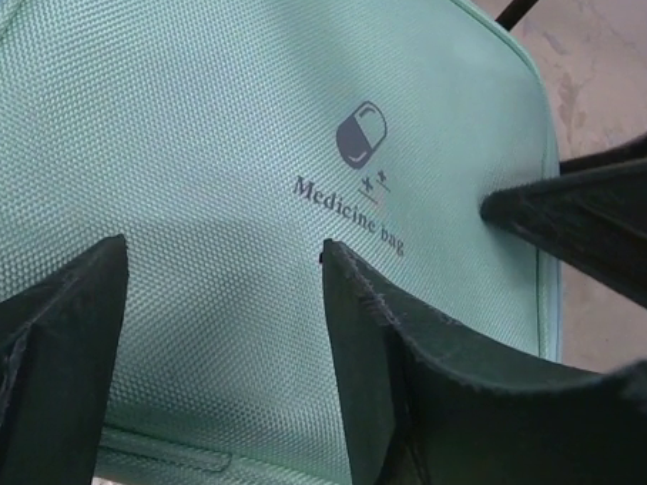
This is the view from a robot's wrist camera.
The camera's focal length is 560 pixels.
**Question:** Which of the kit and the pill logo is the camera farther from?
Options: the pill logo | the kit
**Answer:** the pill logo

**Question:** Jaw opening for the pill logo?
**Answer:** 0.017 m.

